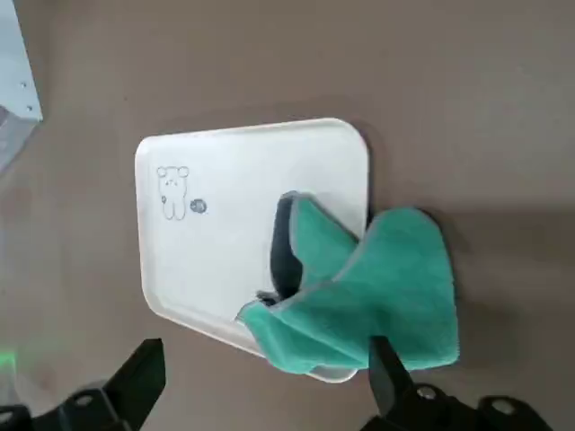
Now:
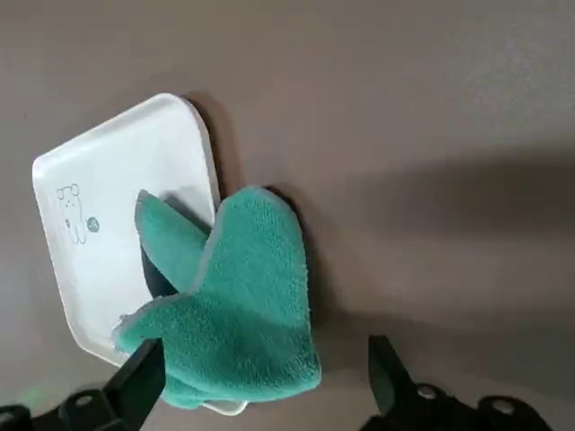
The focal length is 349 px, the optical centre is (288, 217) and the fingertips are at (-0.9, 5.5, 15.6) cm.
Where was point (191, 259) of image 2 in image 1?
[339, 256]
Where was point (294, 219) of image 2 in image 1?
[441, 238]
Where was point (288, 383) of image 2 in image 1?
[433, 358]
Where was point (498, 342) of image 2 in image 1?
out of view
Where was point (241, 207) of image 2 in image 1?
[401, 223]
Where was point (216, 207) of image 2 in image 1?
[369, 217]
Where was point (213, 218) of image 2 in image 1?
[363, 225]
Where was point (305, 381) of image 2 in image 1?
[448, 357]
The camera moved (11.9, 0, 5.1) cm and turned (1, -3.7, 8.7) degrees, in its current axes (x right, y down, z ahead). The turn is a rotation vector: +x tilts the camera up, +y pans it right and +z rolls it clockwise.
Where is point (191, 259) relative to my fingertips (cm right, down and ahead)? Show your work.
Same point in image 1: (339, 256)
Lens distortion: small
Corrected for the turn = (339, 256) rotated by (-1, 3.7, -8.7) degrees = (368, 253)
Parallax in x = 368 - 191 = 177 px
Pixels from centre = 368 - 288 = 80 px
Depth = (focal length * move right - pixels from centre * move ahead) / parallax = (349 * 11.9 - 80 * 5.1) / 177 = (4153.1 - 408) / 177 = 3745.1 / 177 = 21.2 cm
Right of the camera = (x - centre x) * depth / focal length = (191 - 288) * 21.2 / 349 = -5.9 cm
Down from the camera = (y - centre y) * depth / focal length = (259 - 217) * 21.2 / 349 = 2.6 cm
Offset = (right, down, depth) - fingertips = (-5.9, 2.6, 21.2) - (-0.9, 5.5, 15.6) = (-5.0, -2.9, 5.6) cm
Is that point where the fingertips would close? no
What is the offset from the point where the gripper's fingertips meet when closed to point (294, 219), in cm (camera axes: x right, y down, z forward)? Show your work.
Same point in image 1: (441, 238)
Lens distortion: small
Corrected for the turn = (441, 238) rotated by (-1, 3.7, -8.7) degrees = (471, 219)
Parallax in x = 471 - 294 = 177 px
Pixels from centre = 471 - 288 = 183 px
Depth = (focal length * move right - pixels from centre * move ahead) / parallax = (349 * 11.9 - 183 * 5.1) / 177 = (4153.1 - 933.3) / 177 = 3219.8 / 177 = 18.2 cm
Right of the camera = (x - centre x) * depth / focal length = (294 - 288) * 18.2 / 349 = 0.3 cm
Down from the camera = (y - centre y) * depth / focal length = (219 - 217) * 18.2 / 349 = 0.1 cm
Offset = (right, down, depth) - fingertips = (0.3, 0.1, 18.2) - (-0.9, 5.5, 15.6) = (1.2, -5.4, 2.6) cm
Is that point where the fingertips would close? no
